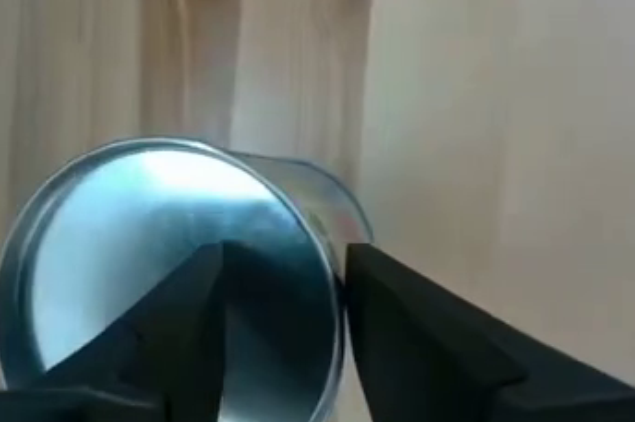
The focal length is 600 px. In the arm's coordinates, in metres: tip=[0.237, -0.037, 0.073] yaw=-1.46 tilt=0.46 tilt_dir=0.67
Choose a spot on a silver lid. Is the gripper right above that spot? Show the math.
Silver lid: pixel (155, 198)
Going straight down, the gripper lands at: (284, 272)
Gap right in the image ≈ -0.022 m
Gap up in the image ≈ 0.013 m
Image right, in the arm's axes = (cos(yaw), sin(yaw)) = (cos(-1.46), sin(-1.46)) = (0.111, -0.994)
Image up, in the arm's axes = (-sin(yaw), cos(yaw)) = (0.994, 0.111)
Move = gap right × image right + gap up × image up = -0.022 × (0.111, -0.994) + 0.013 × (0.994, 0.111) = (0.010, 0.023) m
New position = tip + move = (0.237, -0.037) + (0.010, 0.023) = (0.247, -0.014) m
Length of the move = √(0.010² + 0.023²) = 0.025 m
Lined up (within 0.02 m)? 0.025 ≥ 0.02, so no
